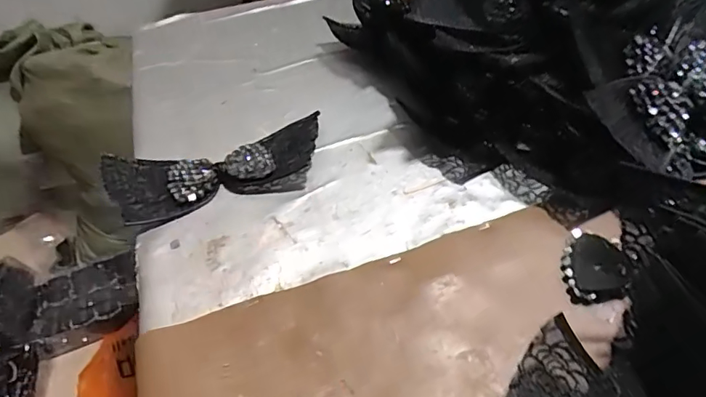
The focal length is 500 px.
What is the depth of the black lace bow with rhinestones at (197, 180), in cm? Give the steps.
Edges: (106, 191), (315, 148)
Real size: about 19.6 cm
Size in the image = sqrt((315 - 106)^2 + (191 - 148)^2) = 213 px
Distance = focal length * real size / size in the image = 500 * 19.6 / 213 = 46.0 cm
